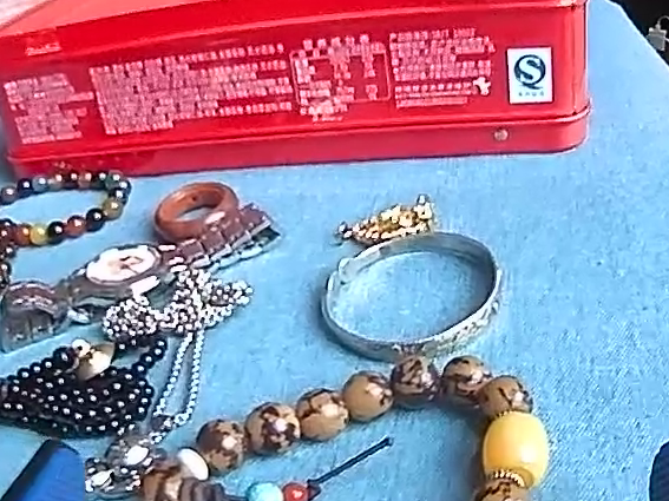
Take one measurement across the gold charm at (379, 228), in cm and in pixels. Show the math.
True size ~ 2.9 cm
Edges: (344, 240), (435, 210)
Size in pixels = sqrt((435 - 344)**2 + (240 - 210)**2) = 96 px
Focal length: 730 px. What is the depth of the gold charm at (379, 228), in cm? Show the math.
Distance from the camera = focal length * true size / size in pixels = 730 * 2.9 / 96 = 22.1 cm
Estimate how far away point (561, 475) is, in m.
0.135
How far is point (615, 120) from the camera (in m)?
0.273
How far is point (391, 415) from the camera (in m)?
0.157
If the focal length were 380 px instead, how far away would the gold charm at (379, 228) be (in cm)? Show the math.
Distance from the camera = focal length * true size / size in pixels = 380 * 2.9 / 96 = 11.5 cm
